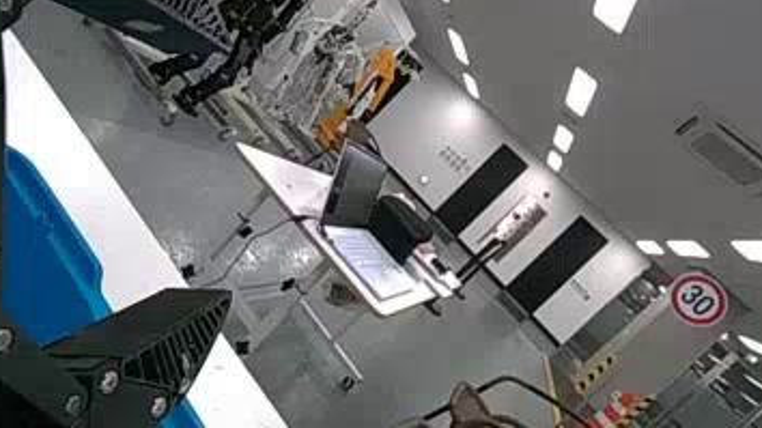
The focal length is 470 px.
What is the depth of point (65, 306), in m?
0.280
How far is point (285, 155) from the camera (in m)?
4.534
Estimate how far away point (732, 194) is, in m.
4.248
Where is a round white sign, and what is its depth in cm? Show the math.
Position in the image: (698, 293)
Edges: (672, 300), (726, 300)
Size in the image = 726 − 672 = 54 px
Actual size ≈ 45.6 cm
Distance = focal length × actual size ÷ size in the image = 470 × 45.6 ÷ 54 = 396.9 cm
